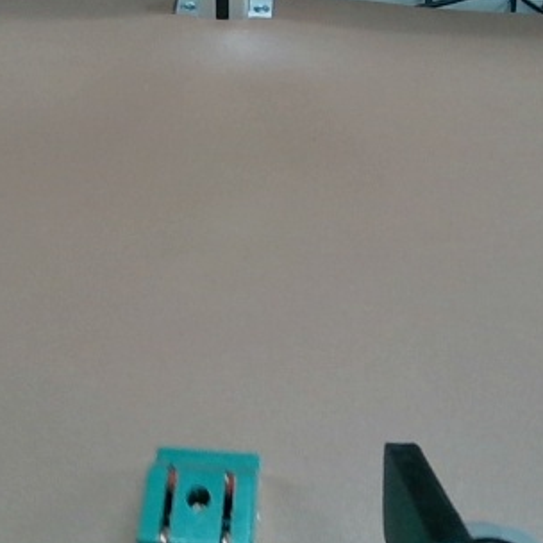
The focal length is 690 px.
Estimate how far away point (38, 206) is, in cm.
40.9
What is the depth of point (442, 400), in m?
0.32
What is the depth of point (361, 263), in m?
0.38
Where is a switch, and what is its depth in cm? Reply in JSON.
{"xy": [193, 536], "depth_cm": 23.7}
